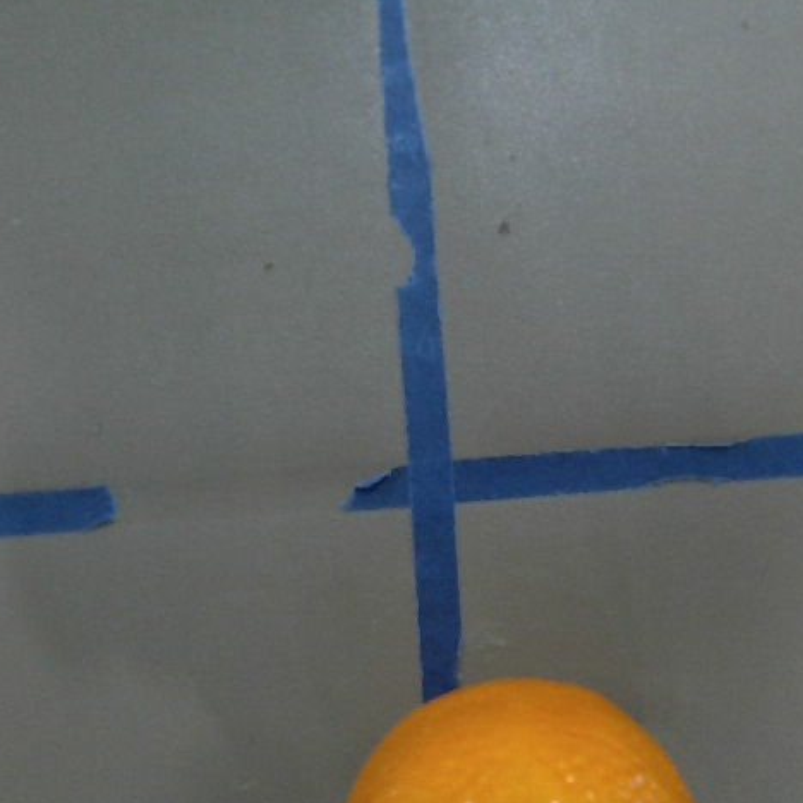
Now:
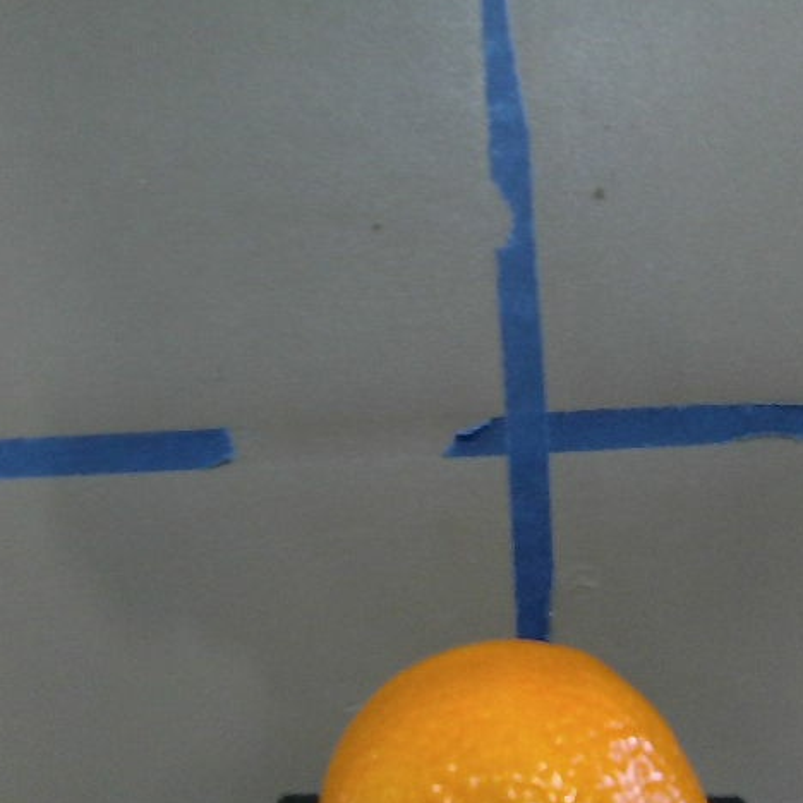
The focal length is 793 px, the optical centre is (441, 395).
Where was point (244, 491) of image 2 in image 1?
[131, 550]
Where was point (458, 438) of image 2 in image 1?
[358, 490]
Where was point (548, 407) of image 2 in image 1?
[453, 455]
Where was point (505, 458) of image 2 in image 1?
[408, 511]
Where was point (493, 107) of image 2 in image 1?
[392, 137]
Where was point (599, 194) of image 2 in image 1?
[504, 228]
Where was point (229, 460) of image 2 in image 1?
[111, 521]
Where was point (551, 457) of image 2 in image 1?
[457, 508]
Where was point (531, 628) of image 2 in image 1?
[439, 691]
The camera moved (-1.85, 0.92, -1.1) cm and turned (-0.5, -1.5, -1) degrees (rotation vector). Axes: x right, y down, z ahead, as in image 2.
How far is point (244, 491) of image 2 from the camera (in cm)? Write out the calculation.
In image 1: (131, 550)
Lens distortion: small
With the camera's turn undone = (131, 550) rotated by (0.5, 1.5, 1) degrees = (153, 536)
Parallax in x = 153 - 244 = -91 px
Pixels from centre = 153 - 441 = -288 px
Depth = (focal length * move right - pixels from centre * move ahead) / parallax = (793 * (-1.85) - (-288) * (-1.1)) / (-91) = (-1467.05 - 316.8) / (-91) = -1783.85 / (-91) = 19.6 cm
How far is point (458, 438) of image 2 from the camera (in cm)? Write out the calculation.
In image 1: (358, 490)
Lens distortion: small
With the camera's turn undone = (358, 490) rotated by (0.5, 1.5, 1) degrees = (377, 481)
Parallax in x = 377 - 458 = -81 px
Pixels from centre = 377 - 441 = -64 px
Depth = (focal length * move right - pixels from centre * move ahead) / parallax = (793 * (-1.85) - (-64) * (-1.1)) / (-81) = (-1467.05 - 70.4) / (-81) = -1537.45 / (-81) = 19.0 cm
